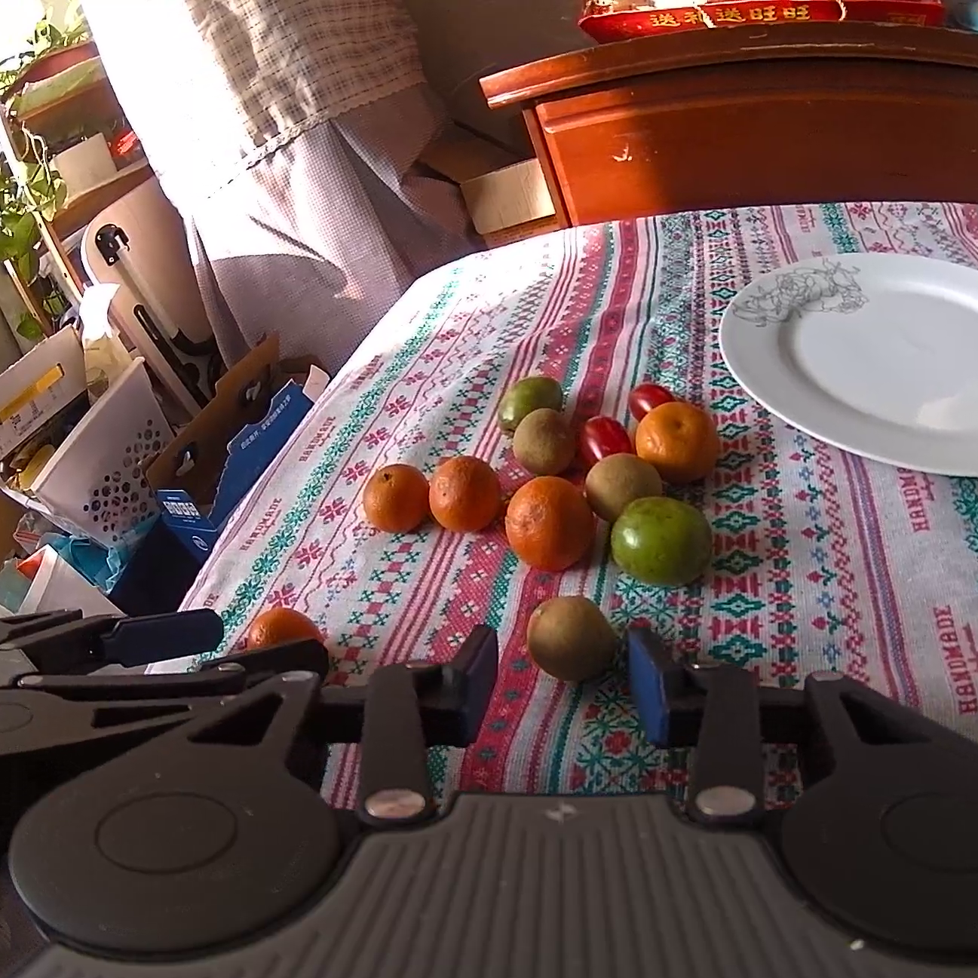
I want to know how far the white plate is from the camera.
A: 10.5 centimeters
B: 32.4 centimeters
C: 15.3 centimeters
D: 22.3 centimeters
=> D
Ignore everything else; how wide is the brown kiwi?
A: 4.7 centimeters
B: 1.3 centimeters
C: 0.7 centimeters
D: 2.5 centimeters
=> D
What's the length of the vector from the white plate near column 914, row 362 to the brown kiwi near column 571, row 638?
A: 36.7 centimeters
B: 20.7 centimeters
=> B
